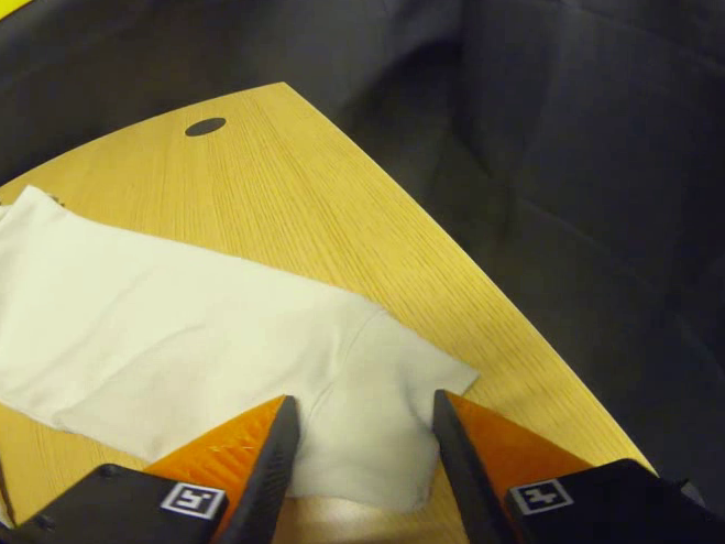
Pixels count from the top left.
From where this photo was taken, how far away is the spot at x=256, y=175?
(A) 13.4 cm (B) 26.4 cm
(B) 26.4 cm

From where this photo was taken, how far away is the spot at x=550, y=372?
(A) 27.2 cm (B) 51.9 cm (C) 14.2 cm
(C) 14.2 cm

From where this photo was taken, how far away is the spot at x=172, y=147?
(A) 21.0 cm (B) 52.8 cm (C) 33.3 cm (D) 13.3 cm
(C) 33.3 cm

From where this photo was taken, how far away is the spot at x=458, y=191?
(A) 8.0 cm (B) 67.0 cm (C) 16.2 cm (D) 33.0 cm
(B) 67.0 cm

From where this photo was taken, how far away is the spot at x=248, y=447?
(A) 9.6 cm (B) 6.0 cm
(A) 9.6 cm

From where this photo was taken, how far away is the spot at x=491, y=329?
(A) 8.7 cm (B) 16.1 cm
(B) 16.1 cm

